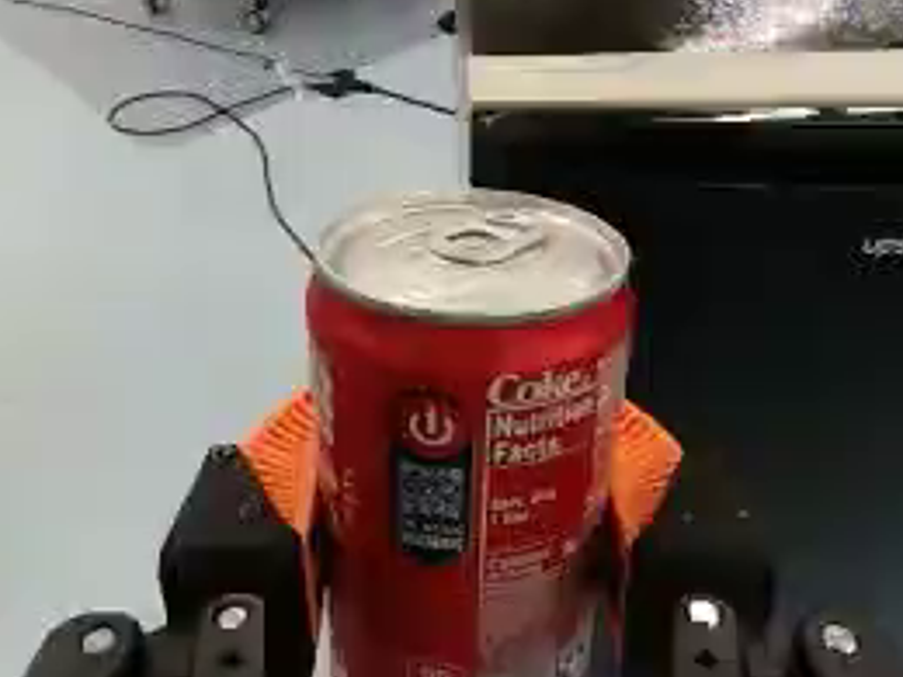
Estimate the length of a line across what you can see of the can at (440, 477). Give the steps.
Real size ≈ 5.4 cm
Edge pixels: (317, 477), (612, 477)
Apparent size = 612 − 317 = 295 px
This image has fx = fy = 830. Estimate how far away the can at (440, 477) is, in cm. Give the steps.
Distance from the camera = focal length × real size ÷ apparent size = 830 × 5.4 ÷ 295 = 15.2 cm
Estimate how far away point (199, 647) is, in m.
0.121
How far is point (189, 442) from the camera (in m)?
1.216
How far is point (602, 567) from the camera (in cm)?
16.4
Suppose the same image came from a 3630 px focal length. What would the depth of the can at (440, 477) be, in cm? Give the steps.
Distance from the camera = focal length × real size ÷ apparent size = 3630 × 5.4 ÷ 295 = 66.4 cm
